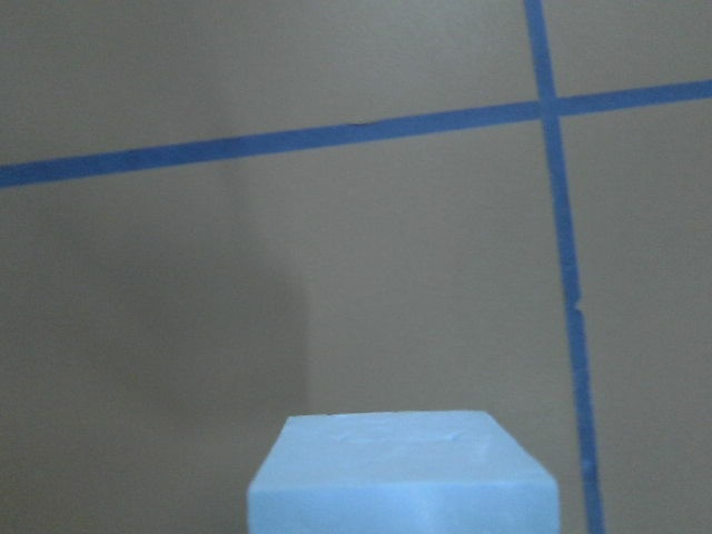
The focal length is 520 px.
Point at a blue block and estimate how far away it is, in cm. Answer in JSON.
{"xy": [347, 484], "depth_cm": 10.9}
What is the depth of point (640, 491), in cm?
27.9
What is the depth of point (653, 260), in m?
0.276
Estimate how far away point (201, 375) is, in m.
0.247
